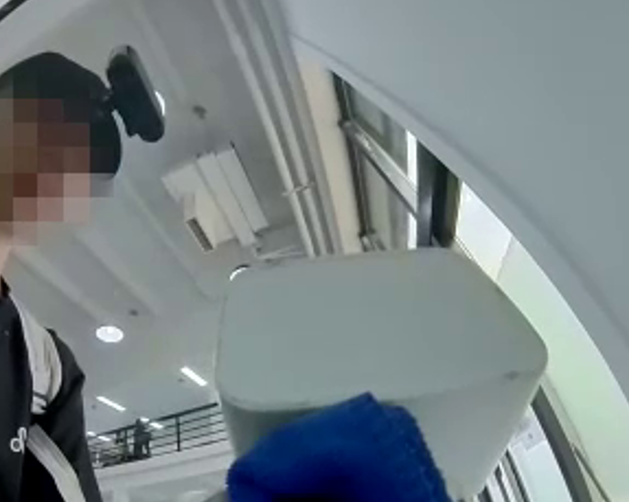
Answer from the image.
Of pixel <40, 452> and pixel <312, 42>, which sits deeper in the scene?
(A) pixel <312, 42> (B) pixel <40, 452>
A
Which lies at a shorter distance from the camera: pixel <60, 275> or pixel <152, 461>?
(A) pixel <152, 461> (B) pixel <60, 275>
B
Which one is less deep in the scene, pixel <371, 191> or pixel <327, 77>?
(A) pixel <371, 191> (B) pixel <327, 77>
B
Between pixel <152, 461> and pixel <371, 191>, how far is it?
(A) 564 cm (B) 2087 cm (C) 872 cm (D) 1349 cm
A
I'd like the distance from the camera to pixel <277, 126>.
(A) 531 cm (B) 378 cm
B
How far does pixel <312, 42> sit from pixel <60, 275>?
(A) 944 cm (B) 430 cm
B
